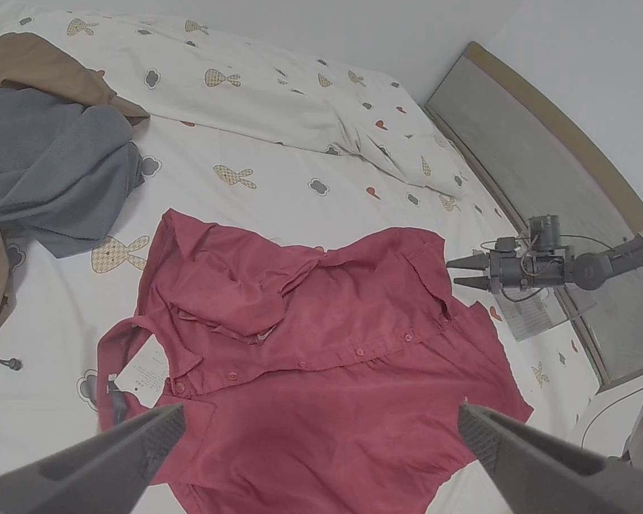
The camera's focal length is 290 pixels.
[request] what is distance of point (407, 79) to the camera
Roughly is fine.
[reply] ~1203 millimeters
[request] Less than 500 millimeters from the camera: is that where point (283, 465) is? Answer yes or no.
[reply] yes
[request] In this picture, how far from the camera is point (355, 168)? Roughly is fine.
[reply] ~711 millimeters
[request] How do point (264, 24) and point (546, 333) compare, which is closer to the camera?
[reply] point (546, 333)
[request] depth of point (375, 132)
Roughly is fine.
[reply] ~736 millimeters
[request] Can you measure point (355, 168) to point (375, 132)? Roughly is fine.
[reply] ~127 millimeters
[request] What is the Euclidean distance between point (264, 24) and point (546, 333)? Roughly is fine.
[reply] ~1297 millimeters
